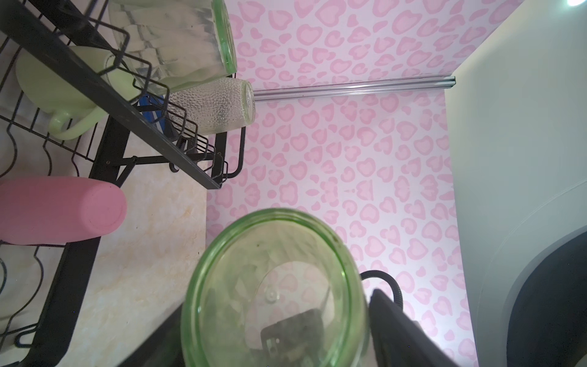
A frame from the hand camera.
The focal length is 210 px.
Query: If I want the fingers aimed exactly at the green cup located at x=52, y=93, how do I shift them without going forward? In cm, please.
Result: left 28.5 centimeters and up 6.7 centimeters
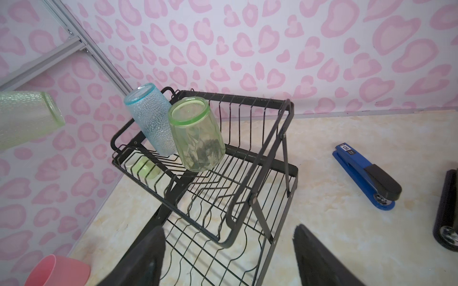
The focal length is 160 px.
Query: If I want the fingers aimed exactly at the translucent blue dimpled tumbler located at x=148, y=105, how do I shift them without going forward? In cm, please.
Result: left 12.8 centimeters and up 2.1 centimeters
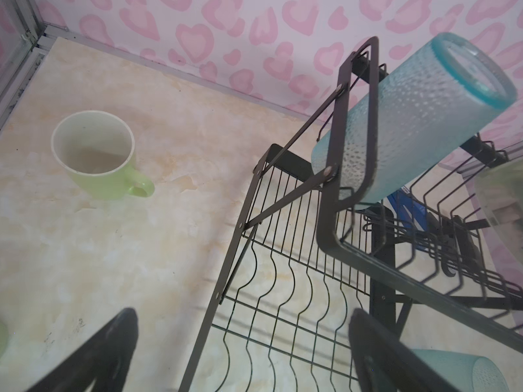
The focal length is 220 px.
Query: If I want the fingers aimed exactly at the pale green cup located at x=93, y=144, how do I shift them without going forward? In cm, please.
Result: left 20.1 centimeters and up 1.1 centimeters
